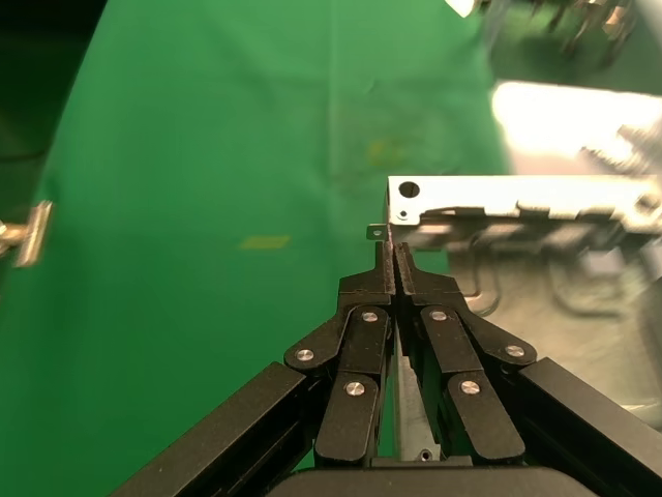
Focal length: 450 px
The actual distance between the point at (118,188) and the point at (202,267) is close to 13cm.
The actual distance between the point at (221,111) and the point at (182,344) is close to 29cm.
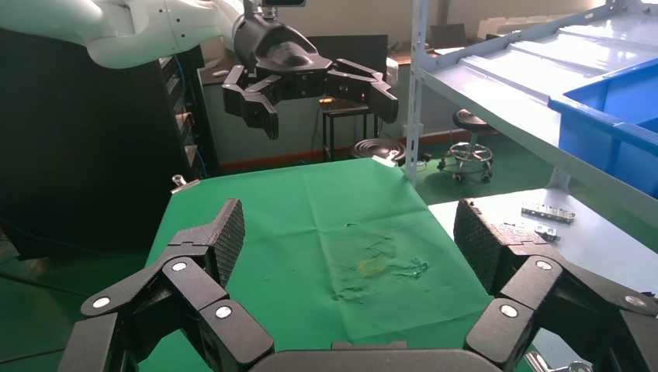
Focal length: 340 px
The actual distance between the point at (39,304) and the point at (424,317) is close to 192cm.
The actual distance between the point at (323,201) and the point at (268,161) is close to 185cm.
